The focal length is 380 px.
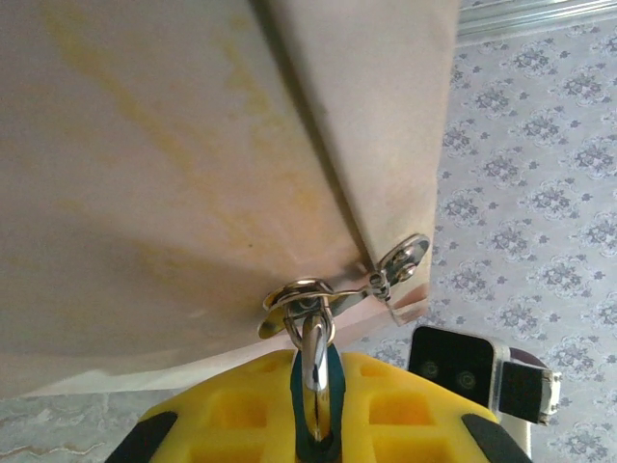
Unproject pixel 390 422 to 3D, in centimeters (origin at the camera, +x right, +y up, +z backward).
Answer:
(1.5, -3.6, -7.1)

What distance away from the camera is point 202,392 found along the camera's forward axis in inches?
2.77

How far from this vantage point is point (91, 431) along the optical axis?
16.7cm

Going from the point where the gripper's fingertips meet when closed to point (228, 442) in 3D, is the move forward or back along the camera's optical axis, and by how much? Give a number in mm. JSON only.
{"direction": "back", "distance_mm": 35}

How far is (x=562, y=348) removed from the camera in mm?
540

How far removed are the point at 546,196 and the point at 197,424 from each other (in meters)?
0.64

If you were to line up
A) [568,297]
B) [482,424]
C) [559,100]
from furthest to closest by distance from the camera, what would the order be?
[559,100] → [568,297] → [482,424]

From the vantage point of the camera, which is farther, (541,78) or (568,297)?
(541,78)

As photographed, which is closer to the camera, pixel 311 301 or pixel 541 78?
pixel 311 301

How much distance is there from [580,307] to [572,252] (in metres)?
0.08

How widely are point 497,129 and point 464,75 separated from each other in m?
0.11

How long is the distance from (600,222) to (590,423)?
28.5 cm

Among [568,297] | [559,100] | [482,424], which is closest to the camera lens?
[482,424]

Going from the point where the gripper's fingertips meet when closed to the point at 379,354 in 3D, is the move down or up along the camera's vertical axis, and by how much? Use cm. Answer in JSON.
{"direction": "down", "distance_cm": 16.0}

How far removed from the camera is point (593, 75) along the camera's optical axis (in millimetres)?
582

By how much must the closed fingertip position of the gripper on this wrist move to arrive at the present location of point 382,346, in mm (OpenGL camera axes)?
(109, -148, -511)

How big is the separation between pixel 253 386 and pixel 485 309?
578 mm

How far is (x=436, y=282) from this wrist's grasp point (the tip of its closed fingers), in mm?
543

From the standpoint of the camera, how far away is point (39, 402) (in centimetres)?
14.5

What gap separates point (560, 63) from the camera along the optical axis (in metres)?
0.60

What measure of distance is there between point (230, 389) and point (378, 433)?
29 mm

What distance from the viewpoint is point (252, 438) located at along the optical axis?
0.188 feet

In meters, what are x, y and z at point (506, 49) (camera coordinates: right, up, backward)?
(0.321, 0.303, -0.621)

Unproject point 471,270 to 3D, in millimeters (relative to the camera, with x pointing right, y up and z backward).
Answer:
(247, -60, -587)

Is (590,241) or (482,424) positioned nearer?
(482,424)

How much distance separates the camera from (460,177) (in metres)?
0.61

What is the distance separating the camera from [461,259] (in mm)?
593
